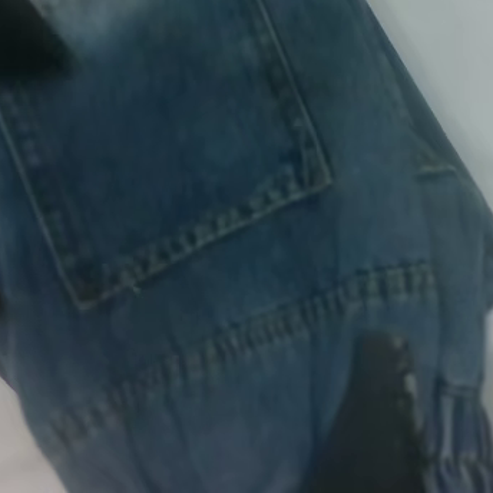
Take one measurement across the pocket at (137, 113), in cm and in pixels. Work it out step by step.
Actual size: about 12.2 cm
Edges: (18, 163), (283, 54)
Size in the image = sqrt((283 - 18)^2 + (163 - 54)^2) = 287 px
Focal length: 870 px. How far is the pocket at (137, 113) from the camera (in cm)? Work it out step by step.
Depth = focal length * actual size / size in the image = 870 * 12.2 / 287 = 37.0 cm
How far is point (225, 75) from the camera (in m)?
0.365
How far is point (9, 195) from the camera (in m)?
0.369
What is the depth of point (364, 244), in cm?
33.3
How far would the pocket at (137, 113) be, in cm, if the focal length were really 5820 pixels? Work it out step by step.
Depth = focal length * actual size / size in the image = 5820 * 12.2 / 287 = 247.4 cm
